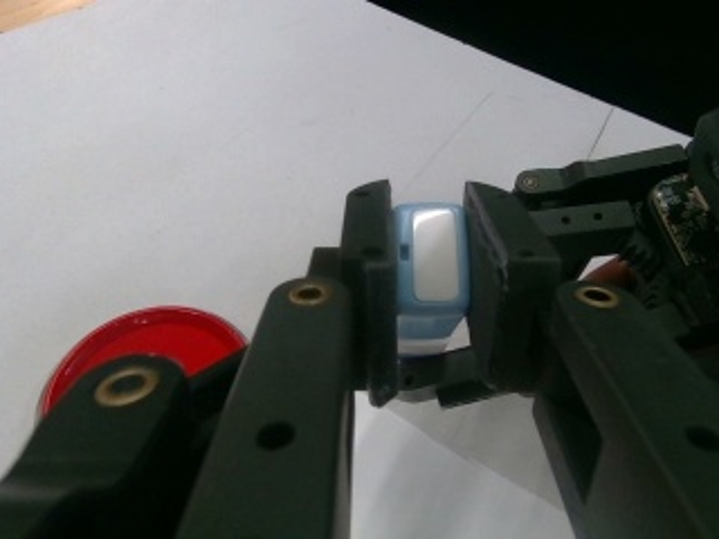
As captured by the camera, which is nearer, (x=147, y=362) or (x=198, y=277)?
(x=147, y=362)

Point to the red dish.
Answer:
[144,346]

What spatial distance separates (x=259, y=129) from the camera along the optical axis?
0.32 metres

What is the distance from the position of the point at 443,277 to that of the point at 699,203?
90mm

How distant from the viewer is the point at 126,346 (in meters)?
0.20

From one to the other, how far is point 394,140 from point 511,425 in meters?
0.20

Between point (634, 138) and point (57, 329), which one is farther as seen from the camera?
point (634, 138)

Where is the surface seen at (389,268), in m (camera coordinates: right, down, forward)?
(0.006, 0.000, 0.087)

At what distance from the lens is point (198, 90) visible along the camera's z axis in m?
0.34

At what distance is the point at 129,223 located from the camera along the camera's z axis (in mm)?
260

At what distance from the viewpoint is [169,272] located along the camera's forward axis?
24.4 centimetres

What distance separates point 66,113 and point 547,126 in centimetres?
33.0

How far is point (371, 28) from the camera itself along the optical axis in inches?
17.04

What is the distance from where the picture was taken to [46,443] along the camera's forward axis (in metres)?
0.05

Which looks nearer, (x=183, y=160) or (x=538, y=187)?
(x=538, y=187)

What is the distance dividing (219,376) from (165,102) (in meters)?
0.29

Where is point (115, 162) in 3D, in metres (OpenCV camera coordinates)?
(-0.137, -0.061, 0.285)

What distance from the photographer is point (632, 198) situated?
6.20 inches
